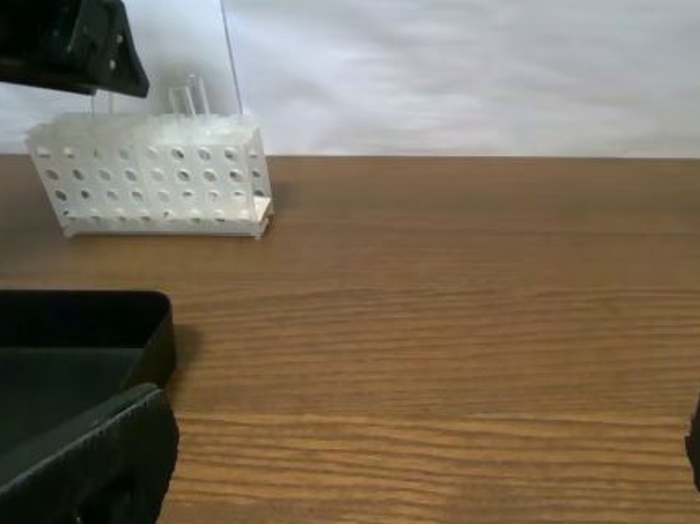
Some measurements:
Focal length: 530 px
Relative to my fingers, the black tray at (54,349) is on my left.
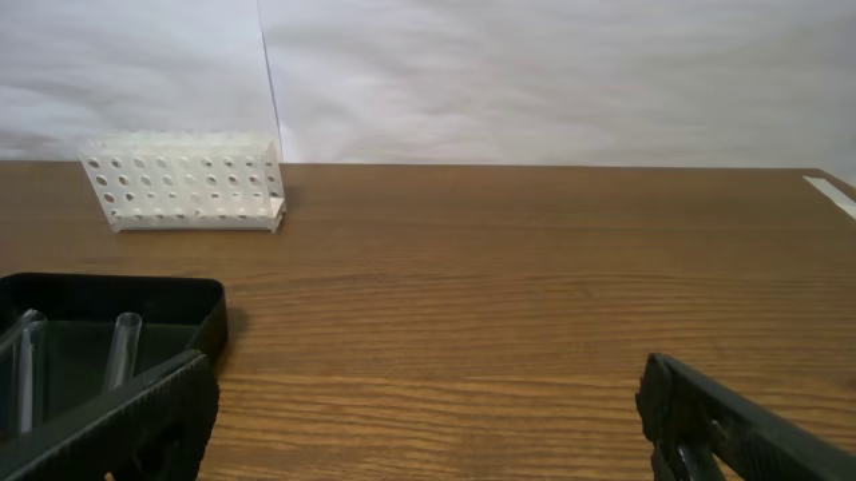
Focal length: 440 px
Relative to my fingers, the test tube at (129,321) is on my left.
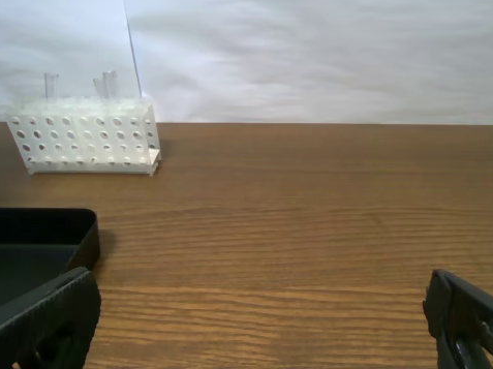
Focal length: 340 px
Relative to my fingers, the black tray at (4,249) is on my left.
